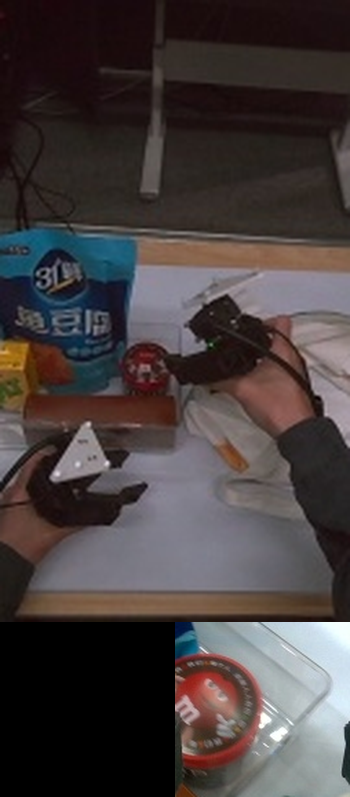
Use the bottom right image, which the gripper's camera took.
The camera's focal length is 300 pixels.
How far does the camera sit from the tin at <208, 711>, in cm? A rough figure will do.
16cm.
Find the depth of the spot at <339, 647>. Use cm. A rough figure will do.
That's 29cm.
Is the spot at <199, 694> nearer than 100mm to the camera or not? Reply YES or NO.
NO
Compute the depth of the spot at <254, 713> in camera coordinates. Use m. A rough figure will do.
0.16m.
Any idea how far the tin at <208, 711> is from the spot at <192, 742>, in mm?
Estimated: 19mm.
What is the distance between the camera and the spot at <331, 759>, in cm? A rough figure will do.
That's 24cm.
